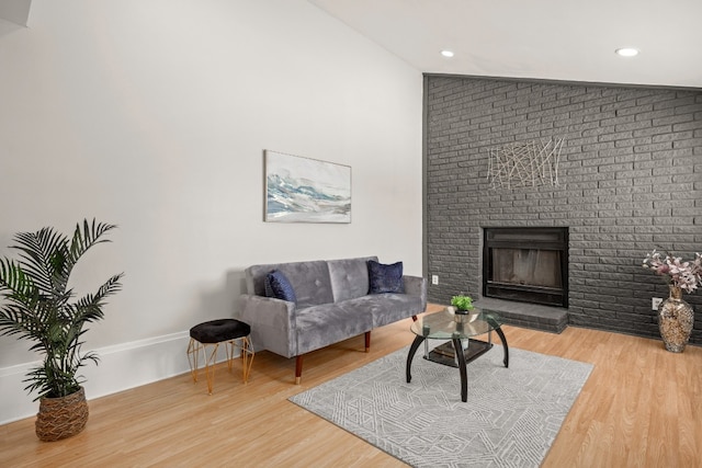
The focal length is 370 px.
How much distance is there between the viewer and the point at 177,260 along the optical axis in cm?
287

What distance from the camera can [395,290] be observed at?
13.2ft

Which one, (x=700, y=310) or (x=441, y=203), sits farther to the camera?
(x=441, y=203)

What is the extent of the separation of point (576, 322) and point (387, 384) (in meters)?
2.76

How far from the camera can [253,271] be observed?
3.15 metres

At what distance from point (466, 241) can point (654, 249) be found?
199 cm

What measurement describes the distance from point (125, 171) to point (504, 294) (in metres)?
4.44

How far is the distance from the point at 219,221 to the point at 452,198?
10.8ft

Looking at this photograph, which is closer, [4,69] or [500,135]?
[4,69]

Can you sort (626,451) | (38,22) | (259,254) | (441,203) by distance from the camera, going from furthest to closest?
(441,203) > (259,254) > (38,22) > (626,451)

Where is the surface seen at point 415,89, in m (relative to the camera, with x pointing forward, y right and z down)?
(5.33, 0.93, -2.09)

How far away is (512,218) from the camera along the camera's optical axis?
4.65 metres

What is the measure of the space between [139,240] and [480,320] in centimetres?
262

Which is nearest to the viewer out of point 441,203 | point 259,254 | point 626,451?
point 626,451

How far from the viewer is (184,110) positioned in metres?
2.90

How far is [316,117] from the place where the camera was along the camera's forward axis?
3904mm

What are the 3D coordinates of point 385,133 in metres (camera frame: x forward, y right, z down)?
(4.84, 0.45, -1.32)

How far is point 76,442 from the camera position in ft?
6.44

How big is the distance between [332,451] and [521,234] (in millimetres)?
3758

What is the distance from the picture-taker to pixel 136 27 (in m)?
2.65

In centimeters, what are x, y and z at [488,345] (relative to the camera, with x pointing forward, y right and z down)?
(296, 110, 90)

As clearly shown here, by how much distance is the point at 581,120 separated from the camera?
13.5 ft
